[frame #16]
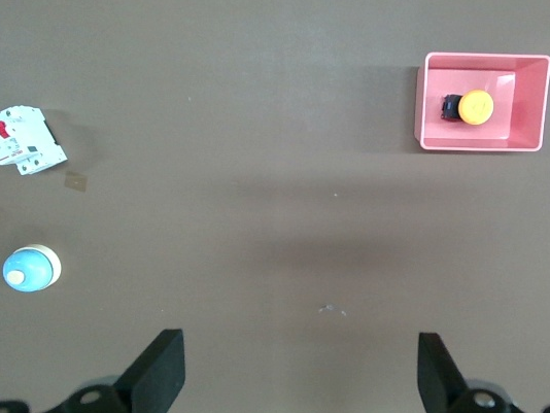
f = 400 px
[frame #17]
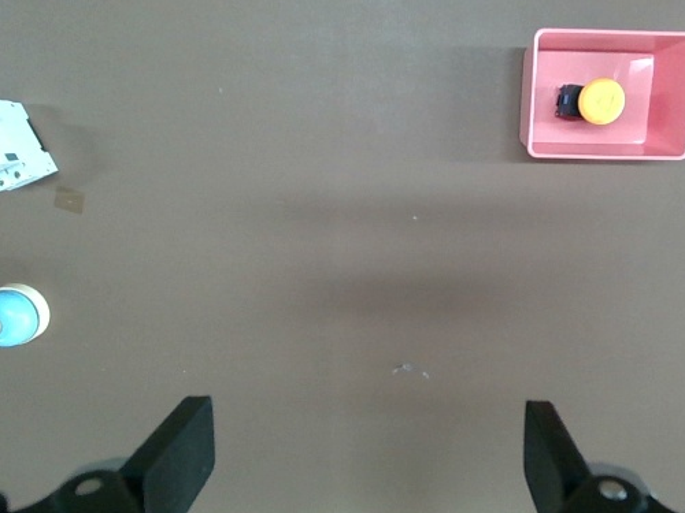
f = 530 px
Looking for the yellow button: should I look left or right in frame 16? right
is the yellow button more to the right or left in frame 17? right
